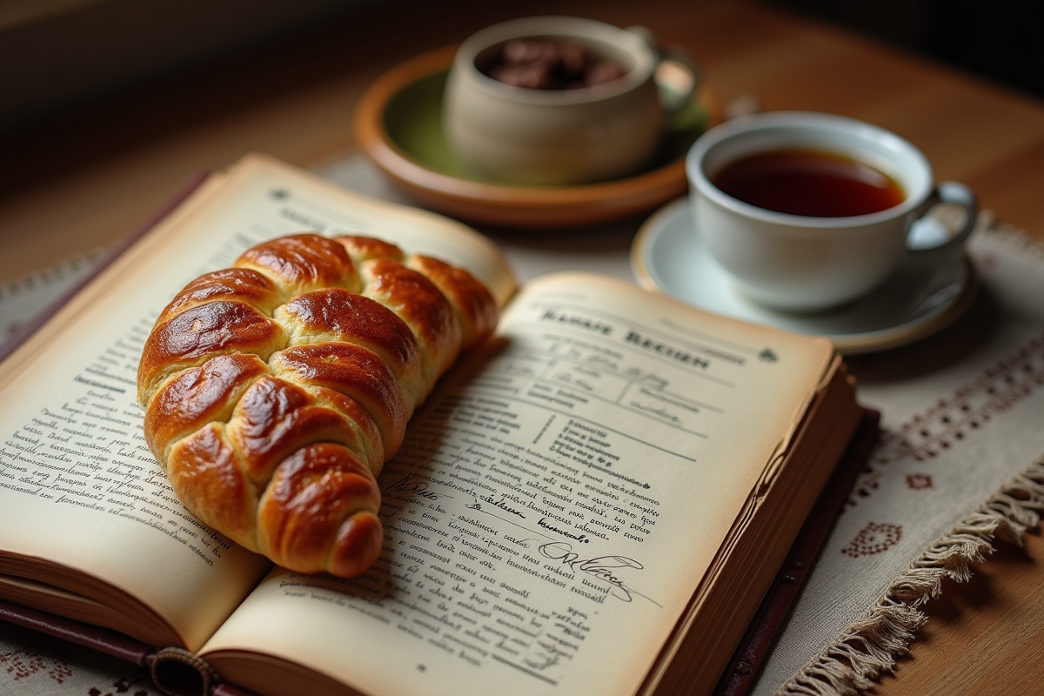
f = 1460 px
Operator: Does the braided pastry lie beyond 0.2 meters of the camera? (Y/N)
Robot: Y
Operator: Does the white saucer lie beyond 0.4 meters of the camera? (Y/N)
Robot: Y
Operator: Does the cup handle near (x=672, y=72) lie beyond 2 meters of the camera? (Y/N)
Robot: N
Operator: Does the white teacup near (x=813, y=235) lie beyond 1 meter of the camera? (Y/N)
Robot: N
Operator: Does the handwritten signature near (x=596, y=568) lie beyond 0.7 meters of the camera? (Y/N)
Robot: N
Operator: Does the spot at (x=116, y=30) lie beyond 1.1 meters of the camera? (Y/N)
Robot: N
